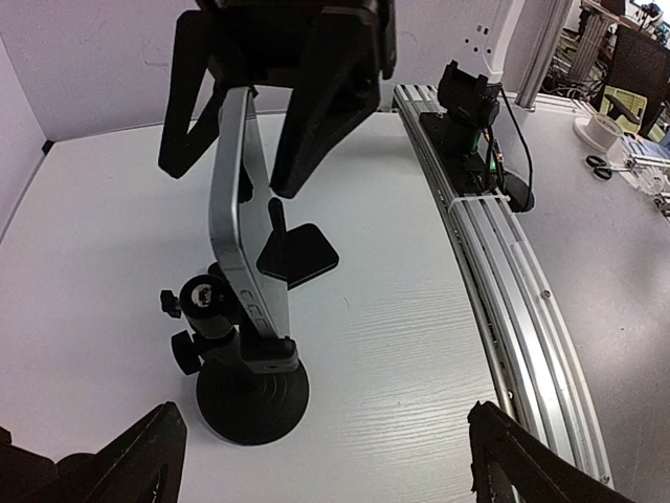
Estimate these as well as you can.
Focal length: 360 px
**distance from camera to the surface at 213,347, in mm? Just the number.**
196

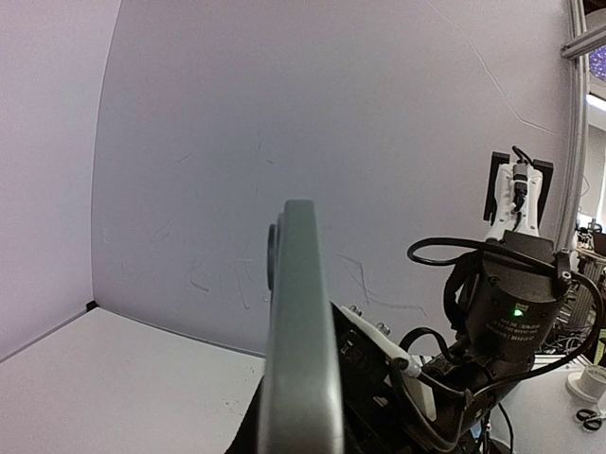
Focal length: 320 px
**distance from camera to the surface at 308,164, in mm? Just the number.**
586

